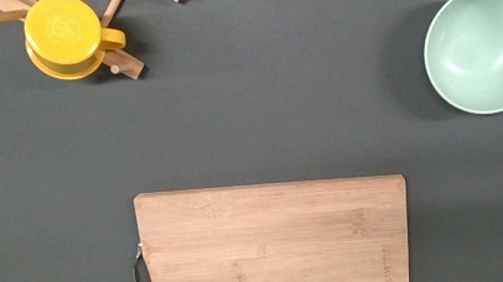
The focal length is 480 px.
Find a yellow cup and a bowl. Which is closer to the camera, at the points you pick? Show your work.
Yellow cup: pixel (68, 43), depth: about 45.4 cm
Bowl: pixel (489, 37), depth: about 54.0 cm
Depths: 45.4 < 54.0
Answer: yellow cup
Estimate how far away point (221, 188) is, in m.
0.587
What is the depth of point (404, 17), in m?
0.547
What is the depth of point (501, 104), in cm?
52.4
